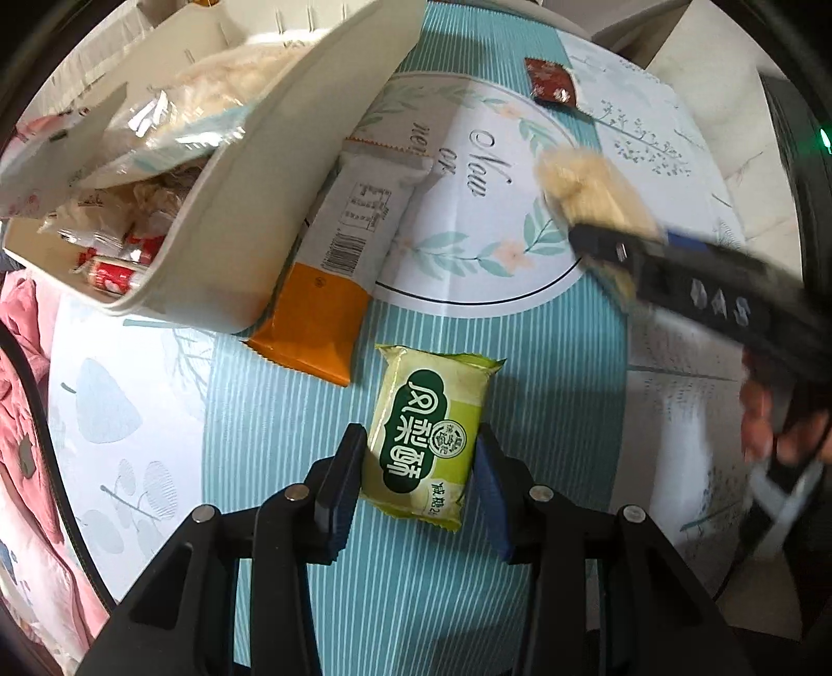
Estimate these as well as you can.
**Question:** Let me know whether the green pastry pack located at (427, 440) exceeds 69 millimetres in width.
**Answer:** no

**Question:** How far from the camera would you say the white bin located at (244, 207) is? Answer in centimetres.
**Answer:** 8.4 centimetres

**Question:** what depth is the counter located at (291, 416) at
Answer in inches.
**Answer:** 5.4 inches

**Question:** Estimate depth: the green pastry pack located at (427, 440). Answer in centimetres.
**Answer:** 10.0 centimetres

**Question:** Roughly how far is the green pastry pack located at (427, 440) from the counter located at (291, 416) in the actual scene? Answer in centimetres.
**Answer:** 7.0 centimetres

